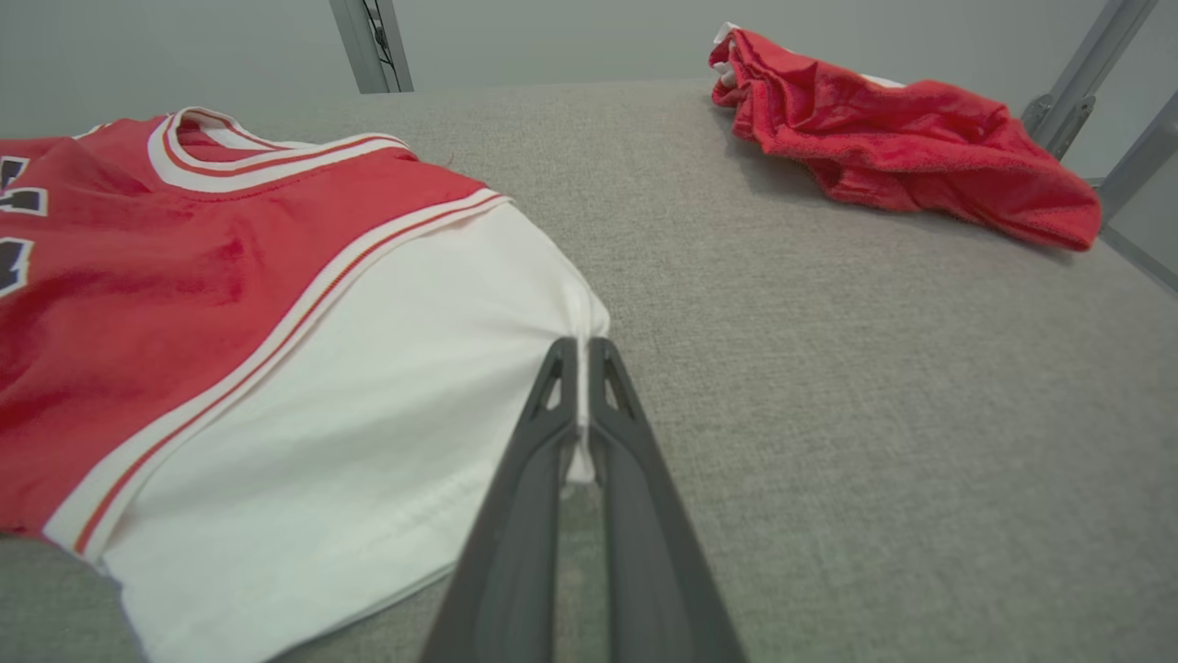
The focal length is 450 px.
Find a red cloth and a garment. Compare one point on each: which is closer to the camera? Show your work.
Red cloth: at (918, 145), depth ≈ 18.7 cm
Garment: at (271, 369), depth ≈ 13.0 cm
Comparison: 13.0 < 18.7
Answer: garment
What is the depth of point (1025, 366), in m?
0.150
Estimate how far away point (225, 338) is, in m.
0.138
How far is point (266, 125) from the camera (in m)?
0.274
